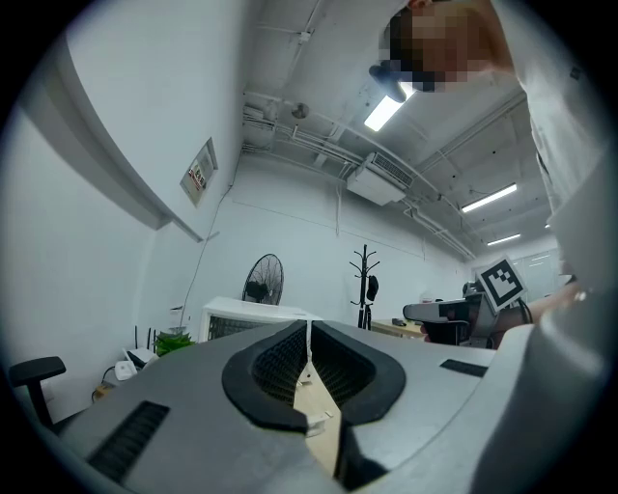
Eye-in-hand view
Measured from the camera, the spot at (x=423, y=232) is 319.1 cm away.
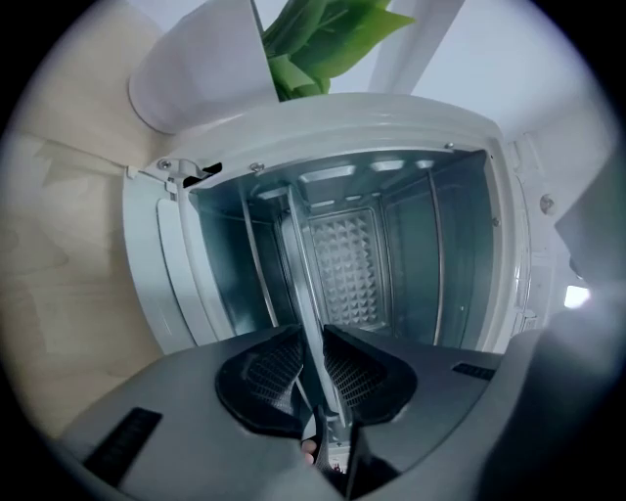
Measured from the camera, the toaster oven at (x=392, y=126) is 6.1 cm away.
